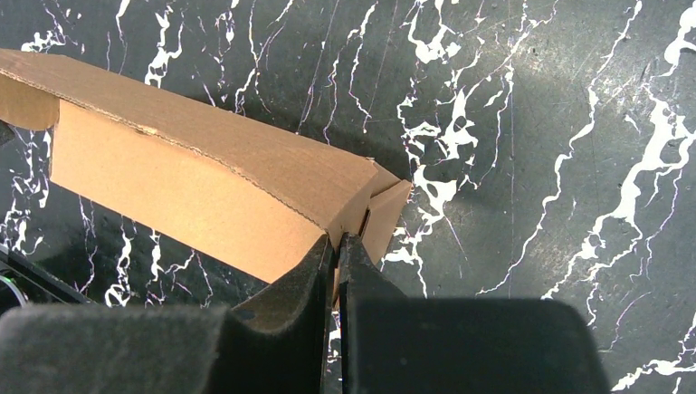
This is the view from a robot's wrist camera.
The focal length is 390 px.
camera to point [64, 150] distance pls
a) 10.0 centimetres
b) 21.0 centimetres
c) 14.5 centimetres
b)

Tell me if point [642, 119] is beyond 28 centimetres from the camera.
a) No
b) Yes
a)

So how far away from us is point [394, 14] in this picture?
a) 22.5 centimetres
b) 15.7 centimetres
a)

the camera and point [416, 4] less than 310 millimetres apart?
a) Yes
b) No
a)

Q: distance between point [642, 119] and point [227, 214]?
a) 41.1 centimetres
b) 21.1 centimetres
b)

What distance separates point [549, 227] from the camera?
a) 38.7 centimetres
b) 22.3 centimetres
b)

